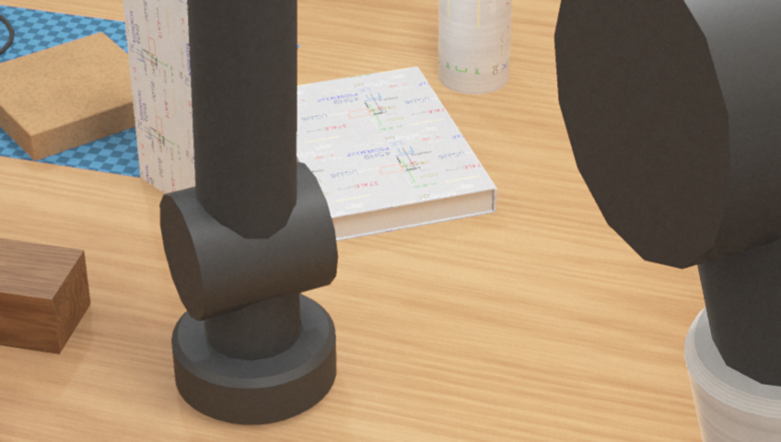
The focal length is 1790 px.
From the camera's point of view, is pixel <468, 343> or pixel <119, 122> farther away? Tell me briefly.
Pixel <119, 122>, I'd say.
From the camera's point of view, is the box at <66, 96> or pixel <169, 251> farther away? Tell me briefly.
The box at <66, 96>, I'd say.
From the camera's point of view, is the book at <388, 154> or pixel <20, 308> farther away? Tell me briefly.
The book at <388, 154>, I'd say.
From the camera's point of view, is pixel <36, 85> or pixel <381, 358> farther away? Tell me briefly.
Pixel <36, 85>, I'd say.
